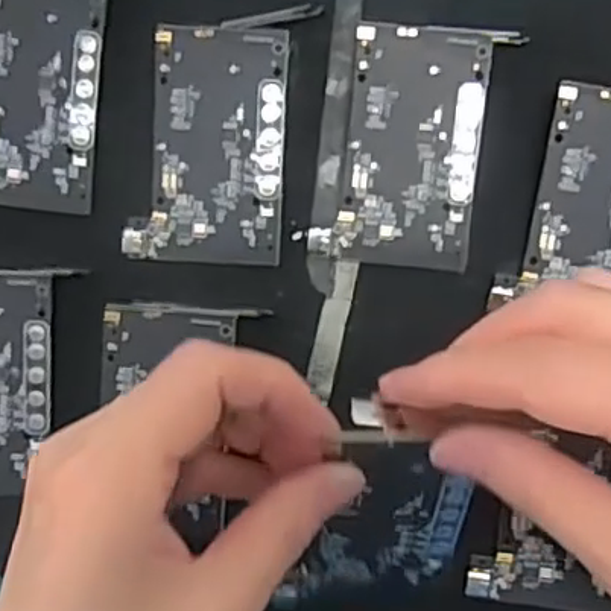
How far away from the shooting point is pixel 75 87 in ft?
1.115

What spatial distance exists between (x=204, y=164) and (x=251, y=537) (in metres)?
0.150

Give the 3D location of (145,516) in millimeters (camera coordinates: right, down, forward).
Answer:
(-39, 52, 218)

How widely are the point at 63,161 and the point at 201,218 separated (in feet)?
0.191

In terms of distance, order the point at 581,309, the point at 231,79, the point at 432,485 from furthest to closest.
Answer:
the point at 231,79, the point at 432,485, the point at 581,309

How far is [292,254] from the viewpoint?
1.110ft

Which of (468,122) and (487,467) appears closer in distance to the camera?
(487,467)

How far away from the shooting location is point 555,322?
0.233m

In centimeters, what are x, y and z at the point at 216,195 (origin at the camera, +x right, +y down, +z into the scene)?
(-3.3, -4.1, 33.4)

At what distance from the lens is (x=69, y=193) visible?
0.344 metres

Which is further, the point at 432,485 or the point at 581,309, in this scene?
the point at 432,485

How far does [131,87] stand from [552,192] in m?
0.160

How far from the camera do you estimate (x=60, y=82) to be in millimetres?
339

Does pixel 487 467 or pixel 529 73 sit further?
pixel 529 73

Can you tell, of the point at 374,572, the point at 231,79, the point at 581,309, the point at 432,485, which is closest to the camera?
the point at 581,309

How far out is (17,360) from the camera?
1.110ft

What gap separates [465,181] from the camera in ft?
1.071

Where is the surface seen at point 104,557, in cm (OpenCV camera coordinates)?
(-4.8, 6.0, 21.3)

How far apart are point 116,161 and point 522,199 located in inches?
6.02

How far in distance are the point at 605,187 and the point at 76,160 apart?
197 mm

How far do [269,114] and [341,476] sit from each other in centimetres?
14.6

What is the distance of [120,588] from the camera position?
21.4 cm

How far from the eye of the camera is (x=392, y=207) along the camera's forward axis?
0.328 m
